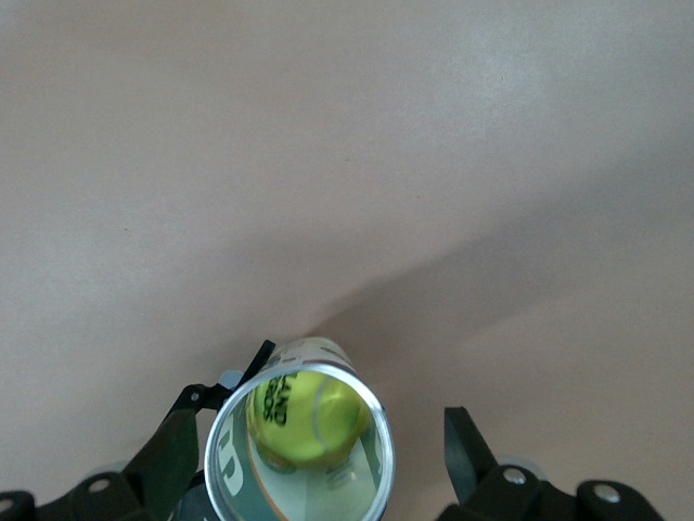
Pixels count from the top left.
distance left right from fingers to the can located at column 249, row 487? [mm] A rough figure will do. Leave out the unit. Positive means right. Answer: -44
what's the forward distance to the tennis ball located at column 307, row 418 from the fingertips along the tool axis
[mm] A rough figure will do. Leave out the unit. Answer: 87
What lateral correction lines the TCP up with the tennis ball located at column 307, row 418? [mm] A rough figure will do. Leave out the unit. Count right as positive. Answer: -14
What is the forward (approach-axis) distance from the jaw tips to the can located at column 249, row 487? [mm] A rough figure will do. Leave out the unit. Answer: 60
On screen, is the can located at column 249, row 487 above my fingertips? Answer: no
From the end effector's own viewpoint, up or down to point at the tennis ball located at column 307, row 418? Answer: down
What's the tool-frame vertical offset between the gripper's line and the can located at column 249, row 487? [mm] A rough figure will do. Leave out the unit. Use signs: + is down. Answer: 73
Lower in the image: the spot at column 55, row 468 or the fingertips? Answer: the spot at column 55, row 468
